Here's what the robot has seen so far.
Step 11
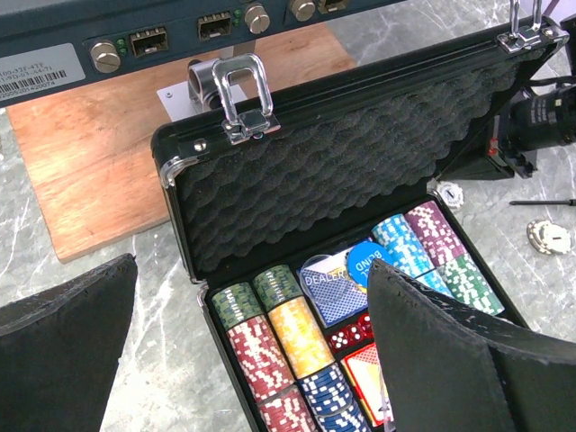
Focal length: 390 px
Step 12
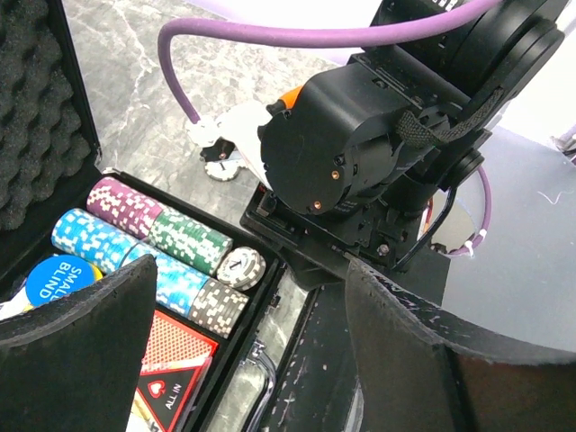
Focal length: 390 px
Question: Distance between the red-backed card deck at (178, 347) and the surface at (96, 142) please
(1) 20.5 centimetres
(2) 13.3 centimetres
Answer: (1) 20.5 centimetres

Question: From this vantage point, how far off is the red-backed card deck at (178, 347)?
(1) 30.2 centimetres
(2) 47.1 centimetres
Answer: (1) 30.2 centimetres

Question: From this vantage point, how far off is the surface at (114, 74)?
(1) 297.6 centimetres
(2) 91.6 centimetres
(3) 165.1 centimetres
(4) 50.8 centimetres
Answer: (4) 50.8 centimetres

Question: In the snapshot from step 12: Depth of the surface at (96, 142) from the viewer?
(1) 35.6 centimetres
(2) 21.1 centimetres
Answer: (1) 35.6 centimetres

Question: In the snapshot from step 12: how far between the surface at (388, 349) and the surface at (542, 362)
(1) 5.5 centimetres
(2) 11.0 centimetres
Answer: (1) 5.5 centimetres

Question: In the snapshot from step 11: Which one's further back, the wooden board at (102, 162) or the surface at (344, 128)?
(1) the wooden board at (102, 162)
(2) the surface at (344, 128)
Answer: (1) the wooden board at (102, 162)

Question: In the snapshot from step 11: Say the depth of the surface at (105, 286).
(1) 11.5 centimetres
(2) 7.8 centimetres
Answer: (1) 11.5 centimetres

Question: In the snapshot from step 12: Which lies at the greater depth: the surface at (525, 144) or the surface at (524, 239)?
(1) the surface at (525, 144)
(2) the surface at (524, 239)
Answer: (1) the surface at (525, 144)

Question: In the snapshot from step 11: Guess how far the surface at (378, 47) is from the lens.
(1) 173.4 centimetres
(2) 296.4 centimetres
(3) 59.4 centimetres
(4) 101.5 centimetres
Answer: (3) 59.4 centimetres

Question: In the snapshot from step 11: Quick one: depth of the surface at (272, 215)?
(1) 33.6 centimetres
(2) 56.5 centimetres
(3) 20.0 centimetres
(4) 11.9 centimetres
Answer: (1) 33.6 centimetres

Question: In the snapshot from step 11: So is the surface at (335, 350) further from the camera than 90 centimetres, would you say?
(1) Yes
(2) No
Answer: (2) No

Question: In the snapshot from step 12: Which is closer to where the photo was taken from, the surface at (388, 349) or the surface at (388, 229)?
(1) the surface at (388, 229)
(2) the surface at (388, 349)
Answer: (2) the surface at (388, 349)

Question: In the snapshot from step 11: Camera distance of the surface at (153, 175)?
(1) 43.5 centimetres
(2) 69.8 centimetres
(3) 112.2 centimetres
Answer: (1) 43.5 centimetres

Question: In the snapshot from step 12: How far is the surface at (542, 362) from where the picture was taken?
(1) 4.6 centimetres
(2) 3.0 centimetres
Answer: (1) 4.6 centimetres

